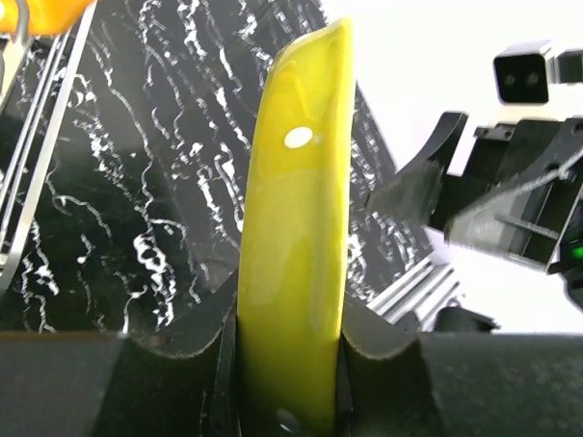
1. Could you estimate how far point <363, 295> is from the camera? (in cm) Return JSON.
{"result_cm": 58.0}
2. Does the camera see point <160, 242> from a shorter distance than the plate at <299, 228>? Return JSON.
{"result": false}
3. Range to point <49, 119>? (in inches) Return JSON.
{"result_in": 14.1}
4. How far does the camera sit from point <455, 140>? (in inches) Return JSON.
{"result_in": 12.2}
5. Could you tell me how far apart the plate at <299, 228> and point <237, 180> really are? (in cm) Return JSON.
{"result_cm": 41.6}
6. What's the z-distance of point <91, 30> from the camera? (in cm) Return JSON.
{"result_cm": 41.9}
